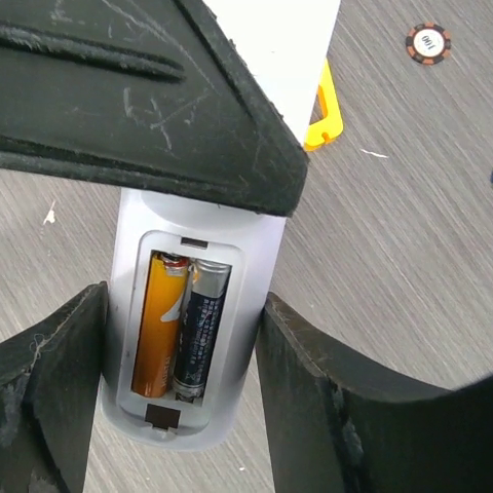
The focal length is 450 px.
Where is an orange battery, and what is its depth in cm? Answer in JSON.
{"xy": [169, 266], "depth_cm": 11.9}
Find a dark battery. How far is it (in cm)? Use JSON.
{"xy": [210, 281], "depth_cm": 11.8}
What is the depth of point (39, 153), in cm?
9.0
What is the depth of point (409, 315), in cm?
37.5
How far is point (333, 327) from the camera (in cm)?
37.5
